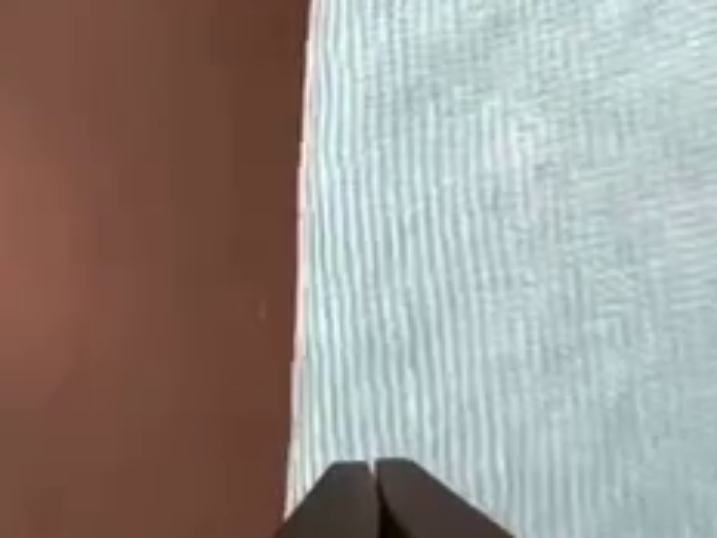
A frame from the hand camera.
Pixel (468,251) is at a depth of 6 in.
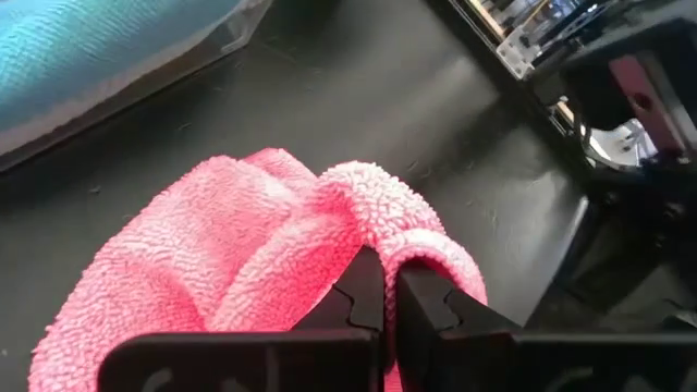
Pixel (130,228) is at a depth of 6 in.
